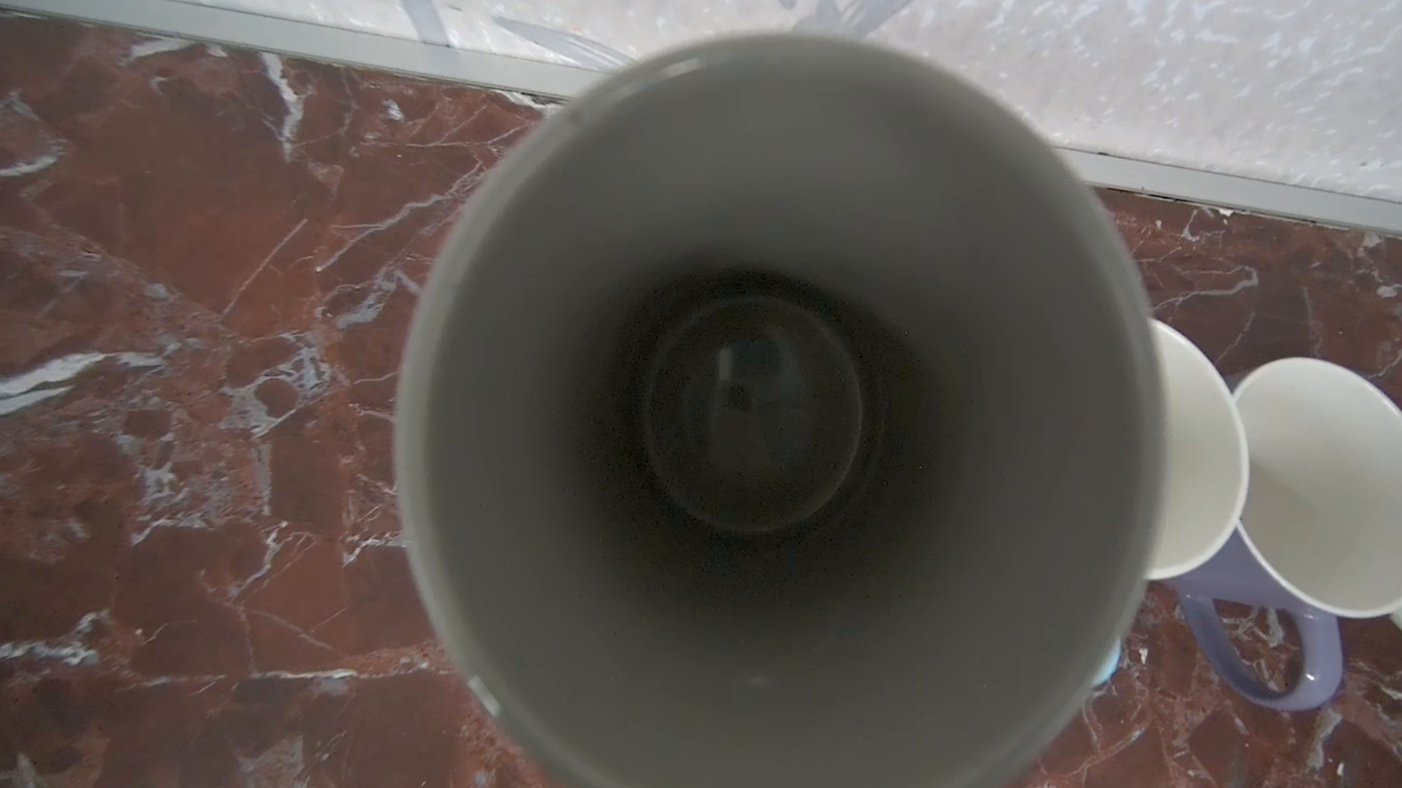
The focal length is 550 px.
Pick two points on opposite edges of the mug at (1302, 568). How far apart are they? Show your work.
Actual span ≈ 12.3 cm
Opposite edges: (1256, 702), (1367, 382)
Span in pixels = √((1367 - 1256)² + (702 - 382)²) = 339 px
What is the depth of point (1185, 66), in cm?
29.7
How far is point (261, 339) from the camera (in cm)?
26.6
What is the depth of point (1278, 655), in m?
0.271
